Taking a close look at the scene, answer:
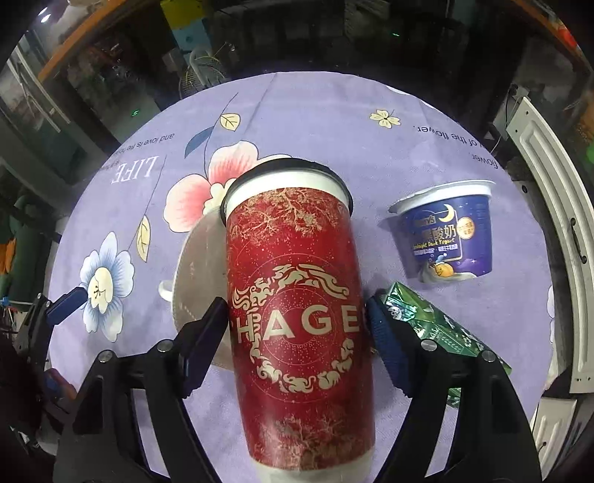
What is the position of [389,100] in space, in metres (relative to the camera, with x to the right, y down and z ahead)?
(0.135, -0.205, 0.270)

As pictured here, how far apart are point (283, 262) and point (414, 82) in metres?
1.12

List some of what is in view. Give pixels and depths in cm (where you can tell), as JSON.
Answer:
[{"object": "green carton", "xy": [438, 320]}, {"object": "tall red paper cup", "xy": [297, 297], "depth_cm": 9.1}, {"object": "blue yogurt tub", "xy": [449, 230], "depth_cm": 12.5}]

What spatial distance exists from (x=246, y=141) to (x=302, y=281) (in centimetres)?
23.3

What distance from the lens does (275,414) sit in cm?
7.4

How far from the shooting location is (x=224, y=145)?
0.27m

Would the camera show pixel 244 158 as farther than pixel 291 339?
Yes

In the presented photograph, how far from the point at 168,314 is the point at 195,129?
0.867ft

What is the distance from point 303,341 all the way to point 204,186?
222 mm

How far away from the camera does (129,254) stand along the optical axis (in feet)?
0.75

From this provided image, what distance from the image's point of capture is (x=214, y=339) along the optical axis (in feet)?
0.30

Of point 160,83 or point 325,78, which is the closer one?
point 325,78

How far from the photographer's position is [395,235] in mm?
198

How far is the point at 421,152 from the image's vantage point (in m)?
0.23

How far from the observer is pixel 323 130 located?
25.7 centimetres

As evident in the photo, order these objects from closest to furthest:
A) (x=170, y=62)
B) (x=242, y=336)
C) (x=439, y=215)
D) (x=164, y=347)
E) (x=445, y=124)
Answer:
(x=164, y=347)
(x=242, y=336)
(x=439, y=215)
(x=445, y=124)
(x=170, y=62)

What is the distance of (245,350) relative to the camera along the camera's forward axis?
0.09 meters

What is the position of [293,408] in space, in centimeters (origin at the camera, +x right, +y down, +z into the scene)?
(-0.2, 6.8, 7.4)
